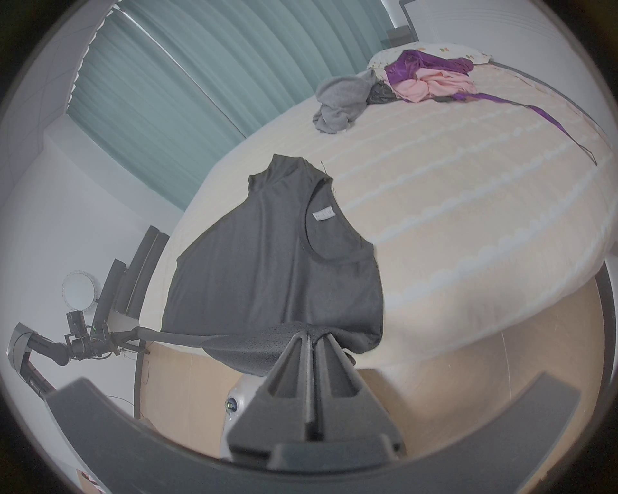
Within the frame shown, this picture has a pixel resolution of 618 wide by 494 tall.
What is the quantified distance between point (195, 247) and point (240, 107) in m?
1.48

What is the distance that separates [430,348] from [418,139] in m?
0.33

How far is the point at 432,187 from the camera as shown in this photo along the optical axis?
0.19 meters

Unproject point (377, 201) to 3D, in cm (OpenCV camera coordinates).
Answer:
(9.9, -6.5, 22.5)

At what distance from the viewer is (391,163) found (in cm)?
24.5

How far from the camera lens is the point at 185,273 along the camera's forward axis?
446mm

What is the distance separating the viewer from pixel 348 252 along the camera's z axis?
204 millimetres

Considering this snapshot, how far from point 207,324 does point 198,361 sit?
0.99 m

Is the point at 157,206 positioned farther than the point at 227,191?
Yes

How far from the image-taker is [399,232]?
18.6 centimetres

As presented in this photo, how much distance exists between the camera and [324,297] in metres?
0.19

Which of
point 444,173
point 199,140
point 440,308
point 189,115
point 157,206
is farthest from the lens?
point 157,206

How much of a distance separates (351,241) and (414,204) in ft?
0.32

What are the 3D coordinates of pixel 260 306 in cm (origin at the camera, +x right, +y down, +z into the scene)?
(-7.1, 8.7, 23.0)

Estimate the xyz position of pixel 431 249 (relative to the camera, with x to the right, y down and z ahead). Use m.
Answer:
(0.133, 0.003, 0.156)

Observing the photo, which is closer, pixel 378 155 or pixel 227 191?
pixel 378 155

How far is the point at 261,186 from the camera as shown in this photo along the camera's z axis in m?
0.43

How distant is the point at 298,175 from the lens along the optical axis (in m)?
0.36

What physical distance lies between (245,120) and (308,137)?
4.358ft

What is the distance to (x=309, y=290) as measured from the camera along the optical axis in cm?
20.2

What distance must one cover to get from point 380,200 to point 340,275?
12.4cm

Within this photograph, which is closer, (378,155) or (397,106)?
(378,155)

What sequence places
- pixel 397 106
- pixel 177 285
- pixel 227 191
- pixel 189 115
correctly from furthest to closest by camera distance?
pixel 189 115 > pixel 227 191 > pixel 177 285 > pixel 397 106
